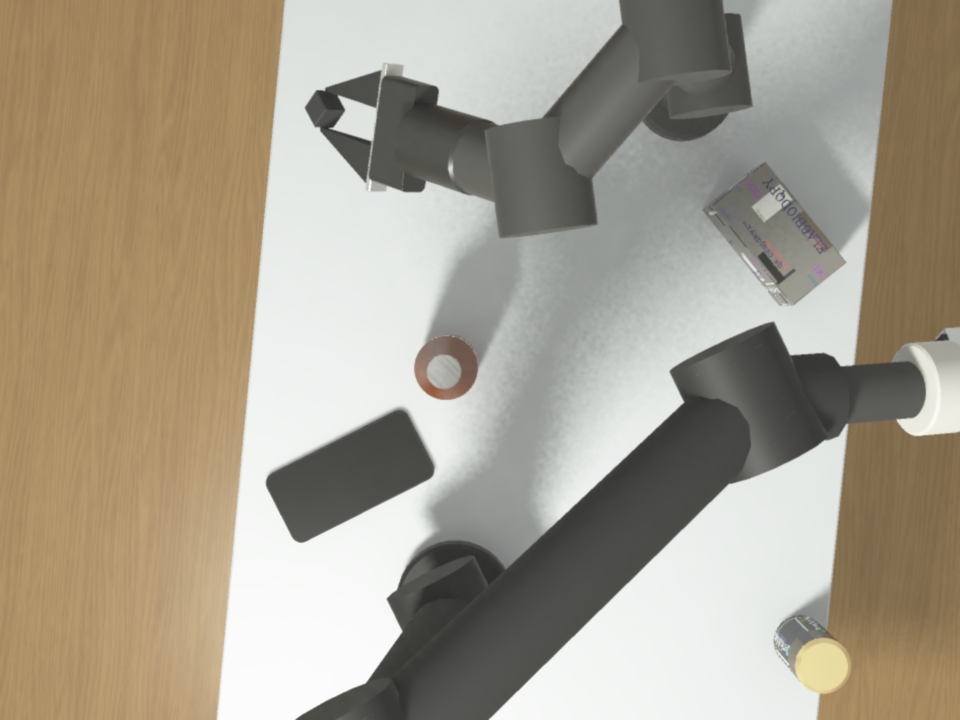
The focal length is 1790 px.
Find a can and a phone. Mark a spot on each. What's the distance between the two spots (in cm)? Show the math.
Can: at (812, 654), depth ≈ 168.8 cm
Phone: at (350, 476), depth ≈ 180.9 cm
Gap in the image plane ≈ 47.3 cm
Depth gap = 180.9 − 168.8 = 12.1 cm
Distance = √(gap in the image plane² + depth gap²) = √(47.3² + 12.1²) = 48.8 cm
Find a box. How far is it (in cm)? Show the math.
Position in the image: (774, 236)
Edge pixels: (733, 185), (815, 287)
Size in the image = √((815 − 733)² + (287 − 185)²) = 131 px
Actual size ≈ 12.7 cm
Depth = focal length × actual size / size in the image = 1790 × 12.7 / 131 = 173.5 cm
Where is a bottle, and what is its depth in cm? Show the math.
Position in the image: (446, 367)
Edge pixels: (446, 334), (446, 399)
Size in the image = 399 − 334 = 65 px
Actual size ≈ 6.1 cm
Depth = focal length × actual size / size in the image = 1790 × 6.1 / 65 = 168.0 cm
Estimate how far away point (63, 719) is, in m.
2.523
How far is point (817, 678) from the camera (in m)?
1.688
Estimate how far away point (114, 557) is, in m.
2.516
